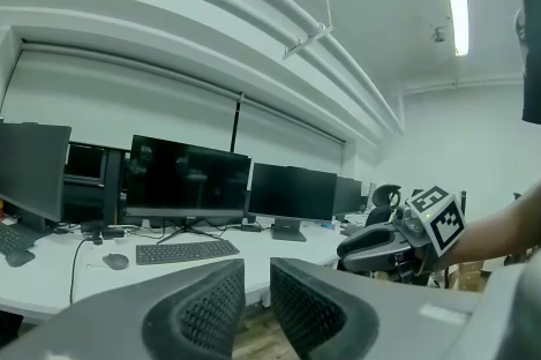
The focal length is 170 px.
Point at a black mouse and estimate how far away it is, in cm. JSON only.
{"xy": [117, 261], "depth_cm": 45.7}
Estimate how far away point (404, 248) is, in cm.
19.3
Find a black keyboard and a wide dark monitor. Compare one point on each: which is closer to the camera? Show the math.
Black keyboard: at (158, 253), depth ≈ 58.2 cm
Wide dark monitor: at (173, 179), depth ≈ 76.8 cm
Depths: 58.2 < 76.8
Closer: black keyboard
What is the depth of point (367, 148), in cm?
255.2
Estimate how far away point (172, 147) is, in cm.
75.1
